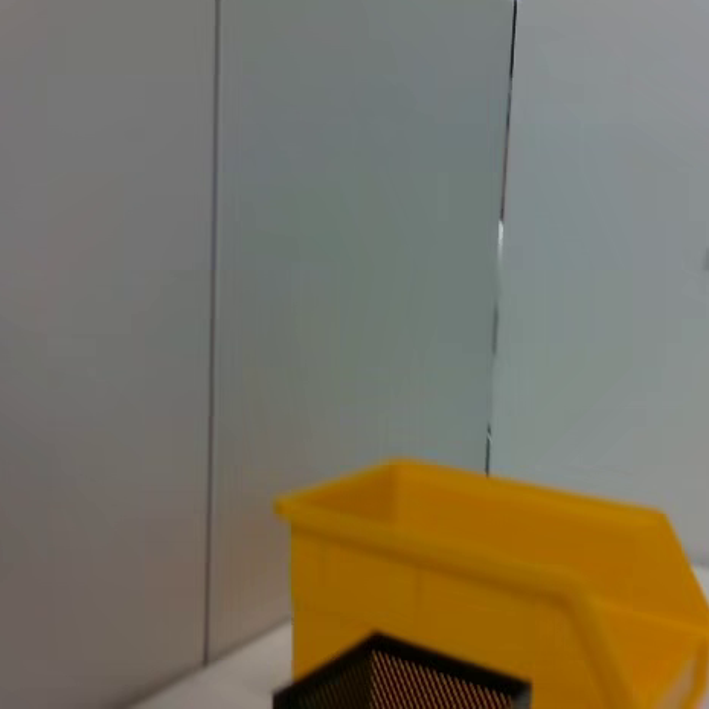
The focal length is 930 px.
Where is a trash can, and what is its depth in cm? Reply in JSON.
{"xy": [493, 586], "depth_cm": 46.5}
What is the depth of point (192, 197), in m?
0.55
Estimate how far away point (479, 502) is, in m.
0.60
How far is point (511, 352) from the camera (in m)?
0.92
